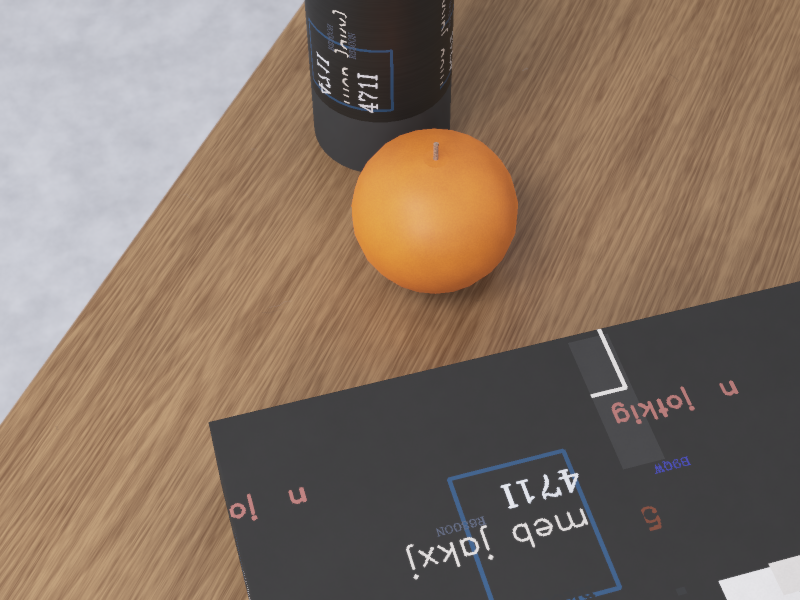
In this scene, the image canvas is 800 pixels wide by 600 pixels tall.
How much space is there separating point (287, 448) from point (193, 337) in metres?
0.125

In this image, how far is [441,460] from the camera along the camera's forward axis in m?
0.616

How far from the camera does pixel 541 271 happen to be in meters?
0.747

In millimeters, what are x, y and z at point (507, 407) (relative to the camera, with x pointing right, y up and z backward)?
(47, -47, -632)

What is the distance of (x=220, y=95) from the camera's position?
84.47 inches

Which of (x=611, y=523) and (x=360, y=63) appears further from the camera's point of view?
(x=360, y=63)

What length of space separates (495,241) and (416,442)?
0.404 feet

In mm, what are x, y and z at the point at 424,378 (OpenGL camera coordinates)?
(11, -35, -642)

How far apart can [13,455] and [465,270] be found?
231 mm

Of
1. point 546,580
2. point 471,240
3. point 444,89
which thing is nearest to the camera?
point 546,580

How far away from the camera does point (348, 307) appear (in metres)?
0.733

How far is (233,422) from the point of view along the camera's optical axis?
628mm

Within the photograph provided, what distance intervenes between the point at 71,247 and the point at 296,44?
118.6 cm

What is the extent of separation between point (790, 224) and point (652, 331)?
0.152m

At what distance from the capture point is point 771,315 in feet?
2.171

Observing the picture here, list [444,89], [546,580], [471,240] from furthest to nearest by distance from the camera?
[444,89], [471,240], [546,580]

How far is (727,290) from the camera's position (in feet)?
2.423

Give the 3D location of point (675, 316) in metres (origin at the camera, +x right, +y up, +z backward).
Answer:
(0.126, -0.008, -0.662)

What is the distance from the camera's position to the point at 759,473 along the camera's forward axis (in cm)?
61.1

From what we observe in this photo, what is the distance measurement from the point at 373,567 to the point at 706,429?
157 mm

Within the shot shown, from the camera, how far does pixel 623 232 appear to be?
762 mm

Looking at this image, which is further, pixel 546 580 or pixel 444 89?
pixel 444 89

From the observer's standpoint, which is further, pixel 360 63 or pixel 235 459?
pixel 360 63
